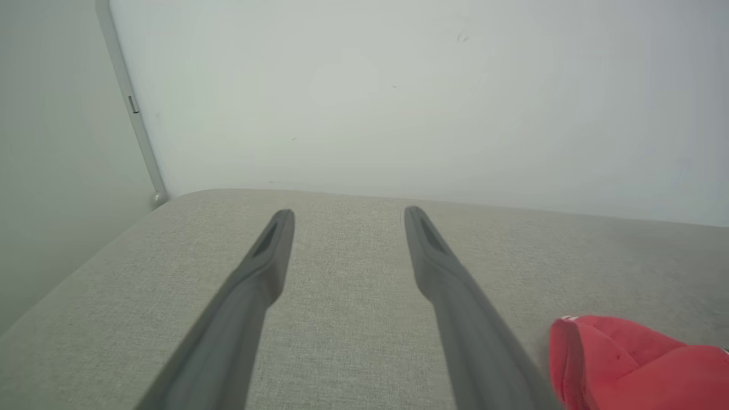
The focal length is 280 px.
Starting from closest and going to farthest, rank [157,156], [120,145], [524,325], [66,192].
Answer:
[524,325]
[66,192]
[120,145]
[157,156]

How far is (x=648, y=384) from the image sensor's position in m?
0.174

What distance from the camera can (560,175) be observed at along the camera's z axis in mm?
608

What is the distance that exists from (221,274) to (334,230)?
14.4 cm

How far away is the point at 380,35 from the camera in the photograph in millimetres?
511

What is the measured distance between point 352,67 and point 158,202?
0.581 m

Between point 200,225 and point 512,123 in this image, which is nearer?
point 200,225

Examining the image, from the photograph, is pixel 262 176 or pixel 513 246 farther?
pixel 262 176

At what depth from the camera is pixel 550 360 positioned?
224 mm

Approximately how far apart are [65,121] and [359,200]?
20.65 inches

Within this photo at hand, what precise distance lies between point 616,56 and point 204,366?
2.383 feet

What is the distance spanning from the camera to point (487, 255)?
34.1 cm

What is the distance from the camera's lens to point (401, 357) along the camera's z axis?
0.226 m

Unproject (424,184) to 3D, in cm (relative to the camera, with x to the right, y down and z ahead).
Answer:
(13.8, -2.7, 63.9)

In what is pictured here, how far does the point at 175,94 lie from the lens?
590 millimetres

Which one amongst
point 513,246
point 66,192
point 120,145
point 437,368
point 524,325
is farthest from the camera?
point 120,145

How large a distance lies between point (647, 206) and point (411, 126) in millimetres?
596

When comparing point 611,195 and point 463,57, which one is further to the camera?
point 611,195

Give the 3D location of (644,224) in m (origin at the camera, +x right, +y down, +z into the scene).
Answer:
(0.466, 0.047, 0.443)

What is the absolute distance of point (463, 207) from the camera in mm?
466

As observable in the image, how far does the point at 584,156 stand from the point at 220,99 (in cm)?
78.3

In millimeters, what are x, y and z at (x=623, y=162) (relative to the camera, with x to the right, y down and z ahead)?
(563, -72, 584)

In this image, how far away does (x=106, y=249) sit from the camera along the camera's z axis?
350 mm
